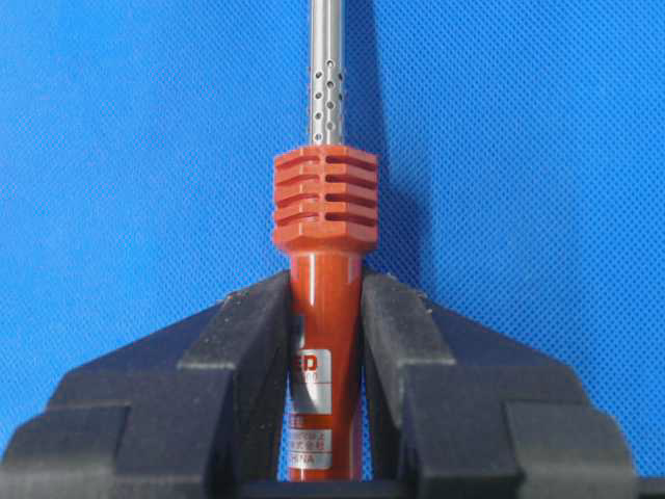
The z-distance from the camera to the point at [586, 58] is 149 millimetres.
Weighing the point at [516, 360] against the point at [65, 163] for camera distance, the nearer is the point at [516, 360].
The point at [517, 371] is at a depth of 81 millimetres.
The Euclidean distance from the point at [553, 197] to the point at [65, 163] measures 118 millimetres.
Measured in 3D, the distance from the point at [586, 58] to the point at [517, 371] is 96 millimetres.
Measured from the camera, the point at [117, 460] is 66 millimetres away.
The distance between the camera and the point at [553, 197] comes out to 148 millimetres.
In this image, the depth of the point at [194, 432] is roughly 70 millimetres.
